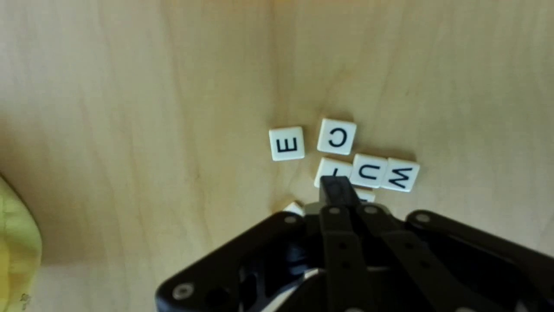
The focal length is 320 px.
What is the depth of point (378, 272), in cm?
9.5
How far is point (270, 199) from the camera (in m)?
0.196
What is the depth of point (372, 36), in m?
0.158
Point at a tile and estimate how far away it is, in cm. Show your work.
Location: (337, 131)
Endpoints: (319, 133), (353, 140)
Apparent size = √((353 − 319)² + (140 − 133)²) = 35 px
True size ≈ 1.9 cm
Distance = focal length × true size ÷ apparent size = 320 × 1.9 ÷ 35 = 17.4 cm
